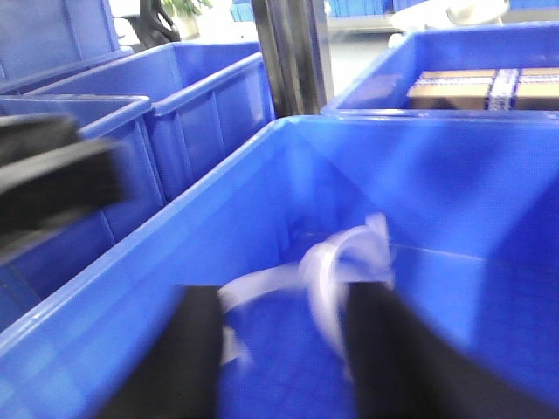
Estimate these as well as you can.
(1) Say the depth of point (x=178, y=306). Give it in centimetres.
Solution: 10.0
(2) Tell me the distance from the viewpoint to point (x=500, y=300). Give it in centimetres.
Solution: 41.9
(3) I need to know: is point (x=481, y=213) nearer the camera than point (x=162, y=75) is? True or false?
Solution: true
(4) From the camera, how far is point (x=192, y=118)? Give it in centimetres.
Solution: 67.5
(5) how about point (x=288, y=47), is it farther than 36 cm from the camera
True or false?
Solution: true
